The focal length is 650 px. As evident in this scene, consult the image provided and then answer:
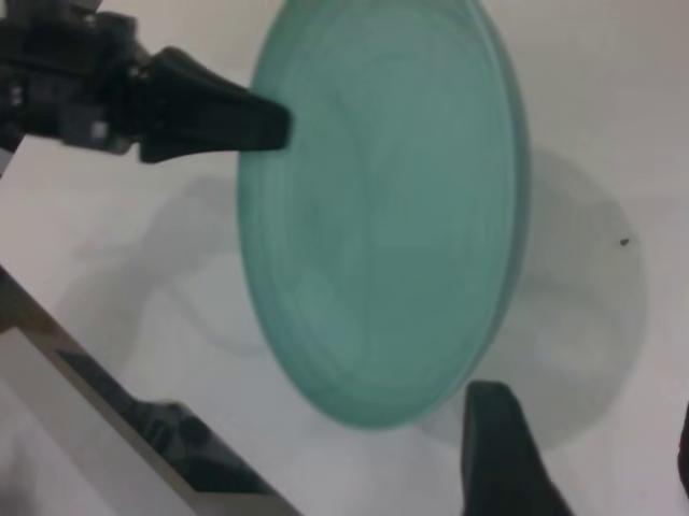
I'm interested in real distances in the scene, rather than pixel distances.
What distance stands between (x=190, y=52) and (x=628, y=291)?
1.645 feet

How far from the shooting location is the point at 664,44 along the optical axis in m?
0.404

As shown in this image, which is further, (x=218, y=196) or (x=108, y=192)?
(x=108, y=192)

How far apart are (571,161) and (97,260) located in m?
0.456

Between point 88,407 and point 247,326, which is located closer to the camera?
point 247,326

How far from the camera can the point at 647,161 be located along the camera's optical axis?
1.265ft

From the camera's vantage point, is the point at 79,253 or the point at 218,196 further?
the point at 79,253

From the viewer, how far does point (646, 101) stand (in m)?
0.398

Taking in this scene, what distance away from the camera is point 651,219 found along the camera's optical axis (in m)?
0.373

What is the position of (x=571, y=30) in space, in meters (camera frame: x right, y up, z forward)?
(0.156, 0.157, 0.444)

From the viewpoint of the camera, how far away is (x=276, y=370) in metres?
0.483

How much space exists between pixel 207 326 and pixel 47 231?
0.288 meters

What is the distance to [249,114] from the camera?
37.0cm

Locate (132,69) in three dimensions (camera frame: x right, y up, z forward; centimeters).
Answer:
(-11.1, 10.5, 35.5)

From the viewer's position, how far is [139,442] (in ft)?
4.378

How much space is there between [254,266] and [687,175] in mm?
256

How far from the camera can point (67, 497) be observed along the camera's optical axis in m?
1.186

